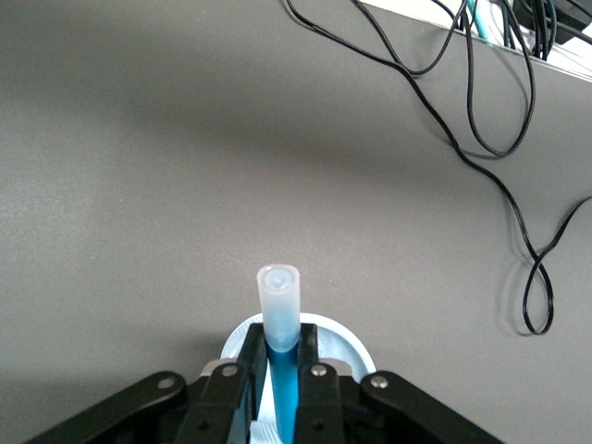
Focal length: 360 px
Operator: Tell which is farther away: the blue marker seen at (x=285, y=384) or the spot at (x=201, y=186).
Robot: spot at (x=201, y=186)
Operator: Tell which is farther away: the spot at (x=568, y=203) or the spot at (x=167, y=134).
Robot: spot at (x=568, y=203)
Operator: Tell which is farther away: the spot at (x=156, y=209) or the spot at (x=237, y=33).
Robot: spot at (x=237, y=33)
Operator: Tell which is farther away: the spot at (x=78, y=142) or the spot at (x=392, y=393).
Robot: spot at (x=78, y=142)
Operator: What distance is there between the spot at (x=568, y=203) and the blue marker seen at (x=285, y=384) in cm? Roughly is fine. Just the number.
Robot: 39
